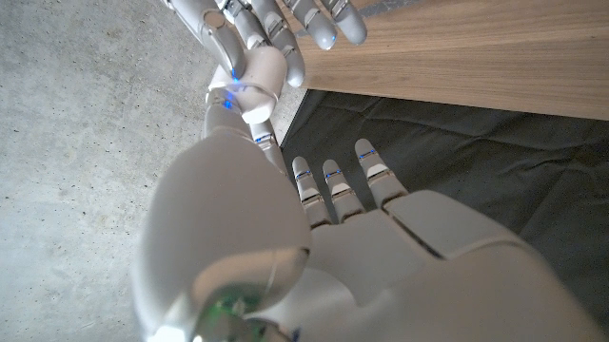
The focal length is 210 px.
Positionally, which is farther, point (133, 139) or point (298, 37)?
point (133, 139)

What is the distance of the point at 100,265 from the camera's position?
69.7cm

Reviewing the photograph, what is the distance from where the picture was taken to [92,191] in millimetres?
632

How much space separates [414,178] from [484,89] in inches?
7.41

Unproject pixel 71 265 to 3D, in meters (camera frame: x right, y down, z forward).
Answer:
(-0.708, 0.254, 0.657)

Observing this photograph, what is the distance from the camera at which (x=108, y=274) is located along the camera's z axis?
71.8 cm

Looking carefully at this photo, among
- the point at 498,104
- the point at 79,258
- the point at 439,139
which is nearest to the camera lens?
the point at 498,104

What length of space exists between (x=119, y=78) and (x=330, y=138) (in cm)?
62.7

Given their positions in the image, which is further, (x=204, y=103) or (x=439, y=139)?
(x=204, y=103)

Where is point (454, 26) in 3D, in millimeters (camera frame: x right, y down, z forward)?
(197, -177, 270)

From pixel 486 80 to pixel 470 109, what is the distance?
10.1 cm

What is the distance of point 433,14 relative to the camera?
0.27m

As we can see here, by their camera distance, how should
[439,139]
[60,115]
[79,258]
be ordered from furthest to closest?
[79,258], [60,115], [439,139]

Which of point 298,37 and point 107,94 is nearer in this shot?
point 298,37

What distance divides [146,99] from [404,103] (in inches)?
28.77

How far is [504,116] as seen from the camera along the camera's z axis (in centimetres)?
37.6

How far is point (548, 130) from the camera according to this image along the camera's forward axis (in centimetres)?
33.3

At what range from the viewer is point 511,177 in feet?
1.17

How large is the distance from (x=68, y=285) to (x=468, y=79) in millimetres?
1151

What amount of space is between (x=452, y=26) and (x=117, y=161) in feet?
2.78

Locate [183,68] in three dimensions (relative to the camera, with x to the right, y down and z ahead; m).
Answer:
(-0.365, -0.310, 0.662)

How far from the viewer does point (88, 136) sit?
591 millimetres

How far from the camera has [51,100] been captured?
53.6 cm
